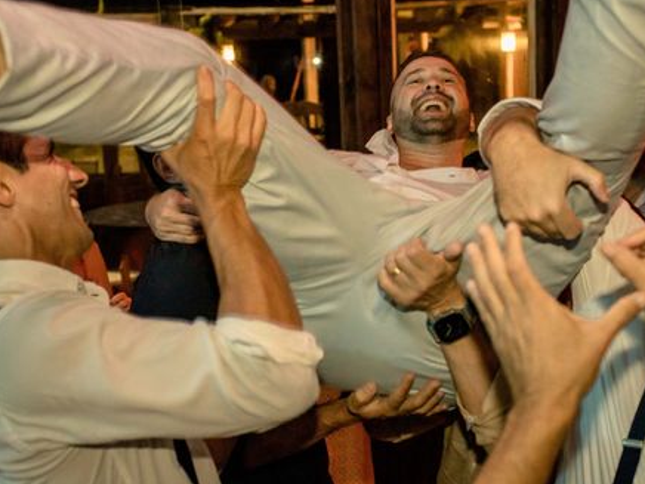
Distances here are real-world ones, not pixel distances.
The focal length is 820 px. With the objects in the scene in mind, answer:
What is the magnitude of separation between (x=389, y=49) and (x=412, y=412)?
2529mm

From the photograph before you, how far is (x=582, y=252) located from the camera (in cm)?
135

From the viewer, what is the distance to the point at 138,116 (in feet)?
3.59

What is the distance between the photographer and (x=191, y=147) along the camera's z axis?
1.22 m

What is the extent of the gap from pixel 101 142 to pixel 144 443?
607mm

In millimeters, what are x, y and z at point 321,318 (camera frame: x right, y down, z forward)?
(-1, 155, 1640)

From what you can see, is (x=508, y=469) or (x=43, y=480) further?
(x=43, y=480)

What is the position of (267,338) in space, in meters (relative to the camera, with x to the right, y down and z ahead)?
(-0.08, 0.14, 1.16)

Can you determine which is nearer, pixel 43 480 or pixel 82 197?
pixel 43 480

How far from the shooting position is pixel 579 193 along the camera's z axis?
1.22 m

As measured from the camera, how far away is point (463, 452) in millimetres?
2558

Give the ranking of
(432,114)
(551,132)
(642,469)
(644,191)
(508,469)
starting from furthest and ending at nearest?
(644,191), (432,114), (642,469), (551,132), (508,469)

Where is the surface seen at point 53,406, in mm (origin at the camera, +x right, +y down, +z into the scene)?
(-389, 239, 1202)

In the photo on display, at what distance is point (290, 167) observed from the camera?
1.39 meters

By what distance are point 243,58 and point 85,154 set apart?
933 millimetres

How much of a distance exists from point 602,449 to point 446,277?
1.39 feet

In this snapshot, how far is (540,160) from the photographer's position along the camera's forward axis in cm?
113

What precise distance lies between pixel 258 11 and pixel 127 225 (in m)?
1.25

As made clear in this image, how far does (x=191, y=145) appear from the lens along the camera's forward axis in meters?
1.22

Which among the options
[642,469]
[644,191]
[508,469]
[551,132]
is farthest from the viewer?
[644,191]

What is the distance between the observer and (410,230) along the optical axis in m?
1.54

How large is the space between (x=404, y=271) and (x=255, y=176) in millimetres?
320
